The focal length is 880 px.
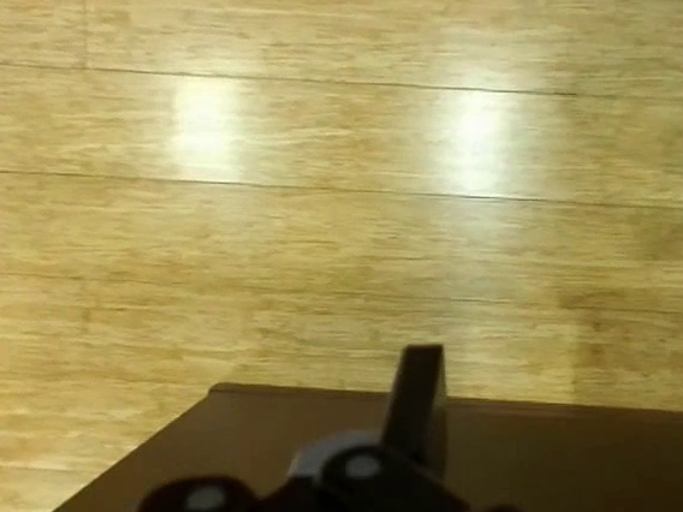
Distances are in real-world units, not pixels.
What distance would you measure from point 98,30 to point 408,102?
40.8 cm

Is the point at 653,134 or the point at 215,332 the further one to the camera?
the point at 215,332

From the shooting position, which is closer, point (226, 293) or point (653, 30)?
point (653, 30)

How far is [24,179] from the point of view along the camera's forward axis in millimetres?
1283

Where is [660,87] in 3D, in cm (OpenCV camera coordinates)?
(41.1, -22.1, 109.7)

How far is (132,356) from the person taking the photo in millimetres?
1297

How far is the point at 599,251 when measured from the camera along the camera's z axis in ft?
3.768

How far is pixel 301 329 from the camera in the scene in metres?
1.246

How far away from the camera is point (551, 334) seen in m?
1.180

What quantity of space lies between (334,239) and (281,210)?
8.0 centimetres

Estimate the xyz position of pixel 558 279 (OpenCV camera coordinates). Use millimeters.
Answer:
(293, 31, 1166)

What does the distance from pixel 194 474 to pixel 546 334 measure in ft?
1.634

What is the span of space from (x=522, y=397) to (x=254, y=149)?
494mm

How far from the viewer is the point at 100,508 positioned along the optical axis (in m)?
0.852

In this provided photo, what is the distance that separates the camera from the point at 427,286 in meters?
1.202

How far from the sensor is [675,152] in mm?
1106

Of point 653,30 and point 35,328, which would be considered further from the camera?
point 35,328

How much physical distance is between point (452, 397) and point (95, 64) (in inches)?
25.36

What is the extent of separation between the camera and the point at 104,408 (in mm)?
1318

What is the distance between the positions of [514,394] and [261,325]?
1.186ft

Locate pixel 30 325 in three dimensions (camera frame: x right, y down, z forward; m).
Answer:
(-0.416, 0.097, 1.317)
